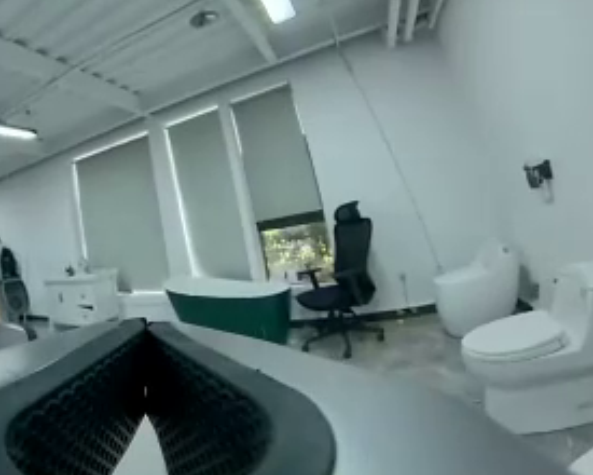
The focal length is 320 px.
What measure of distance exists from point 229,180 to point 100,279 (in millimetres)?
2005

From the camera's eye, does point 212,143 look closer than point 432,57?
No

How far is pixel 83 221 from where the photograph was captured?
398.1 centimetres

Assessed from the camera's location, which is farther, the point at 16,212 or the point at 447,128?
the point at 16,212

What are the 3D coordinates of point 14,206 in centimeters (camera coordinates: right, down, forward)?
(-464.3, -32.1, 409.8)

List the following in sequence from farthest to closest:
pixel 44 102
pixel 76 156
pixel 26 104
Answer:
pixel 76 156, pixel 44 102, pixel 26 104

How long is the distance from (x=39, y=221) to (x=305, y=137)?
4.168 meters

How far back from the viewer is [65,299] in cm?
351.2

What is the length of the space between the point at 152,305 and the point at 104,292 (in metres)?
0.634

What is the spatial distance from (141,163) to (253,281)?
79.77 inches

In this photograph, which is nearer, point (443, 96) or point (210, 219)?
point (443, 96)

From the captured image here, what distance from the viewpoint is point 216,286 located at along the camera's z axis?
10.379 ft

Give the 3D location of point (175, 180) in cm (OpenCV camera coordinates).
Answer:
(-139.7, -65.9, 368.1)

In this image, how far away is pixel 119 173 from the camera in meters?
3.795

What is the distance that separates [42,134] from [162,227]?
227.4cm

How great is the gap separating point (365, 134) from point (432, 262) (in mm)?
1308

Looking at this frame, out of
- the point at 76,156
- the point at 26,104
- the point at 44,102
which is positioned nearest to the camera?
the point at 26,104

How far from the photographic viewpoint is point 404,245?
3.255 m

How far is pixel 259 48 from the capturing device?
2.758 metres

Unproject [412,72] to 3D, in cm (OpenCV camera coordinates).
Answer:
(122.8, -150.4, 311.5)

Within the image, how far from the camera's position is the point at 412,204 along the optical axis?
10.551ft

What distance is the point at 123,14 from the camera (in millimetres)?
1821

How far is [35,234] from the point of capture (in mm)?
4050
